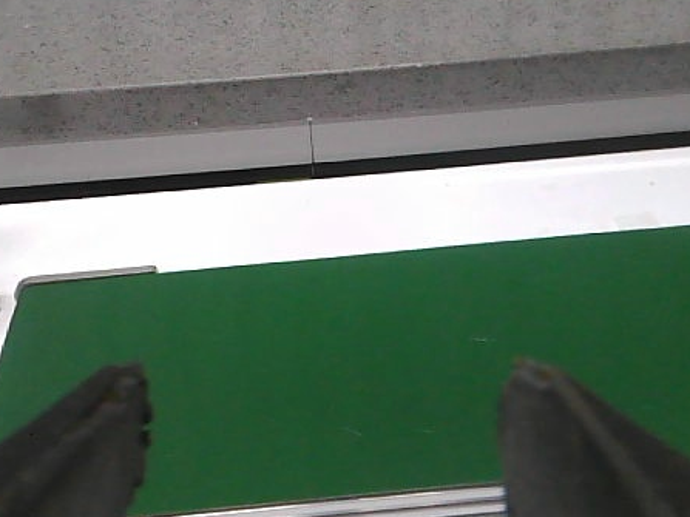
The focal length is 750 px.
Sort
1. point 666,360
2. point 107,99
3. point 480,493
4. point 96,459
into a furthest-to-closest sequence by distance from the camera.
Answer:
point 107,99
point 666,360
point 480,493
point 96,459

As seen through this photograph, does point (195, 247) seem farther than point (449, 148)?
No

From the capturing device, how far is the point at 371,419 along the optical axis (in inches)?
13.80

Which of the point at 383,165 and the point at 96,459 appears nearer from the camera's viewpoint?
the point at 96,459

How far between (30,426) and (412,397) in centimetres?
28.1

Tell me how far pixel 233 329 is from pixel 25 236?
250mm

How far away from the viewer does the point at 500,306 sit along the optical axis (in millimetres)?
399

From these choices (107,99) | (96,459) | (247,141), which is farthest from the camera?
(247,141)

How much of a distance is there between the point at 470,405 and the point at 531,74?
0.955ft

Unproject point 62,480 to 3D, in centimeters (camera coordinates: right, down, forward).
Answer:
(-3.1, 2.4, 8.4)

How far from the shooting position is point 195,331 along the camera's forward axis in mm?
396

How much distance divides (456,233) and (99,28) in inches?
12.79

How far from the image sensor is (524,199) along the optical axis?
568 millimetres

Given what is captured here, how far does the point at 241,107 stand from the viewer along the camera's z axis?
0.55 metres

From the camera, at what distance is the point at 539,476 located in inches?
3.99

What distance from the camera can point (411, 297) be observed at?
0.41 meters

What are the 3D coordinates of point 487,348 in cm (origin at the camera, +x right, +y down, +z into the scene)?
(7.0, 4.4, 37.9)

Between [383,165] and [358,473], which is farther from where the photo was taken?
[383,165]

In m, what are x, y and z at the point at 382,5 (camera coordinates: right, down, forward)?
(0.030, -0.205, 0.609)

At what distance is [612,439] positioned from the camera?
88mm

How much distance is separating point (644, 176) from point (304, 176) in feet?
0.86

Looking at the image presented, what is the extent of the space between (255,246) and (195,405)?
19.8 centimetres

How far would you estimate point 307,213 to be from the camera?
22.36 inches
